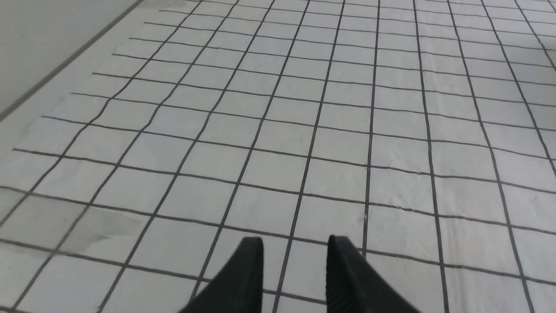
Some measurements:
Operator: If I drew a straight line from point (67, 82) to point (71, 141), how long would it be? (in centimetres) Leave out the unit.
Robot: 9.4
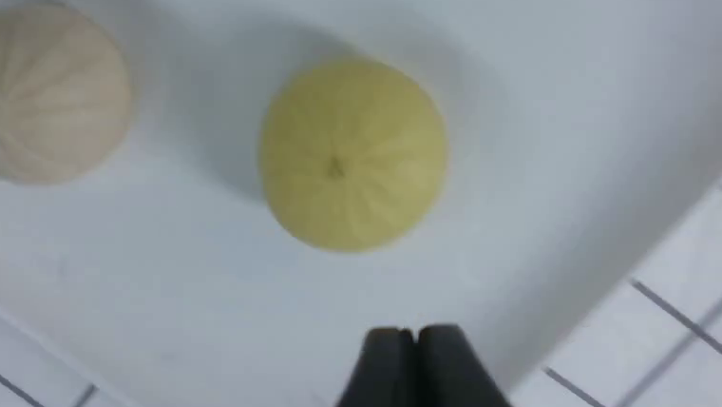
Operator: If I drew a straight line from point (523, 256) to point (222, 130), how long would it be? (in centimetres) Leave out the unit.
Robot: 10.3
